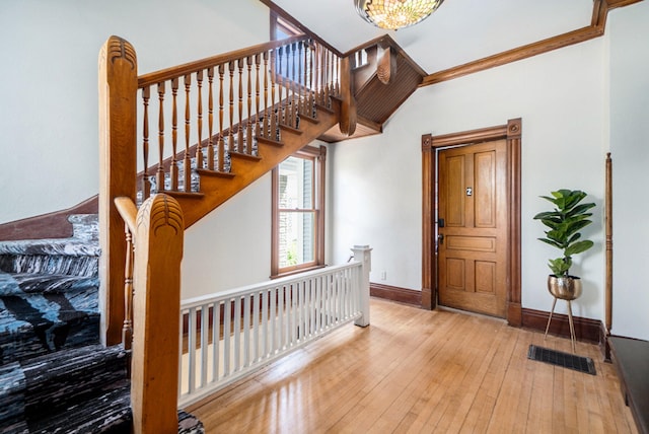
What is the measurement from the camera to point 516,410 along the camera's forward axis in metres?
1.85

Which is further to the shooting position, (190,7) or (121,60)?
(190,7)

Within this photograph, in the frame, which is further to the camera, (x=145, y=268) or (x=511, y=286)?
(x=511, y=286)

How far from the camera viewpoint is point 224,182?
1988 mm

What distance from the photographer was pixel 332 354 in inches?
101

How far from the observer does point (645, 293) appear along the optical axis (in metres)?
2.30

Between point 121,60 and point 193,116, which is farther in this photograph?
point 193,116

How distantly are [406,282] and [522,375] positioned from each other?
1841 mm

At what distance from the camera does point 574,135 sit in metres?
2.89

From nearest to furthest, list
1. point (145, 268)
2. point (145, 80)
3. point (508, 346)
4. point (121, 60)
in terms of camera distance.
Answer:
point (145, 268) → point (121, 60) → point (145, 80) → point (508, 346)

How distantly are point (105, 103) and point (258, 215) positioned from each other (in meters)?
2.39

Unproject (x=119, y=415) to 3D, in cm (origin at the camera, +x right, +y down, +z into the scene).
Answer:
(-69, 66, 97)

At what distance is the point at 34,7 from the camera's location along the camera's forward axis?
78.9 inches

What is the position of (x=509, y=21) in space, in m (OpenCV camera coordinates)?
(1.79, -1.88, 2.79)

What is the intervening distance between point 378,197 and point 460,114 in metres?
1.51

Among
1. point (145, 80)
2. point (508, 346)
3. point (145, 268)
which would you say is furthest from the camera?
point (508, 346)

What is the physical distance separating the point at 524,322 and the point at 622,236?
4.14ft

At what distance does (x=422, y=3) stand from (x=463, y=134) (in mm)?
1875

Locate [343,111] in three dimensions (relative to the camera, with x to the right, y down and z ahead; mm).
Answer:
(204, -1154, 3152)

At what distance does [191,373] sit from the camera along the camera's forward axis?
179 cm

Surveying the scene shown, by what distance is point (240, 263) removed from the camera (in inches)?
134

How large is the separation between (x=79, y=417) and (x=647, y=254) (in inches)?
144

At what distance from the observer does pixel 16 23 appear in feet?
6.35
